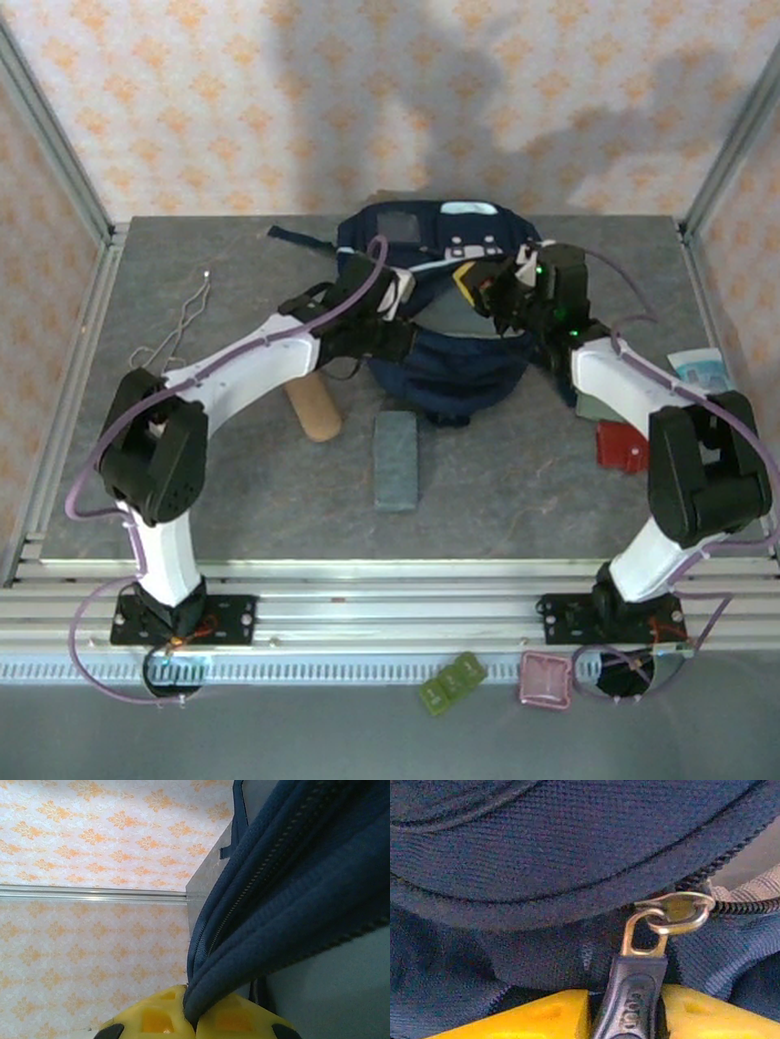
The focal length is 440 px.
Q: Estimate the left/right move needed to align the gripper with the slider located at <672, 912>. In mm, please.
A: 10mm to the right
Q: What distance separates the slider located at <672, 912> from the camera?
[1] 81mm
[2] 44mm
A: [1]
